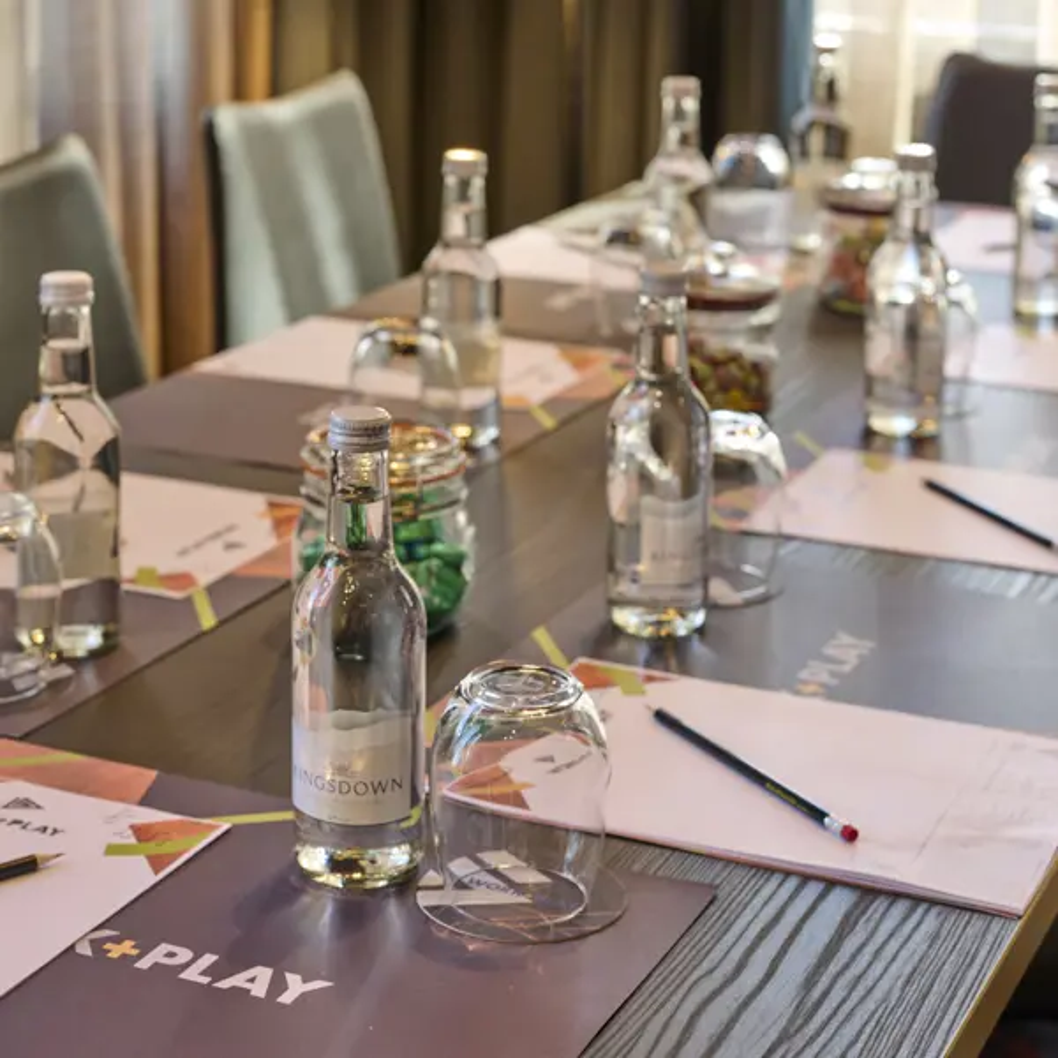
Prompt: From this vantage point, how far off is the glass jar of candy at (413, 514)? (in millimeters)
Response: It's 1821 millimeters away.

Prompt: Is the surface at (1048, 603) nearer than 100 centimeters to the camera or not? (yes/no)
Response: No.

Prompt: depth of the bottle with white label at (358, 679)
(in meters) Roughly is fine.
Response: Its depth is about 1.55 meters.

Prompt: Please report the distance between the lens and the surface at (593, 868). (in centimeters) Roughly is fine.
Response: Estimated at 156 centimeters.

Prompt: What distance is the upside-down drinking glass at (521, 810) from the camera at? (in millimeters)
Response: Depth: 1568 millimeters.

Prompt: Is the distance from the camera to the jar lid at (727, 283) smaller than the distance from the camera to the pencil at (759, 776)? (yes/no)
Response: No.

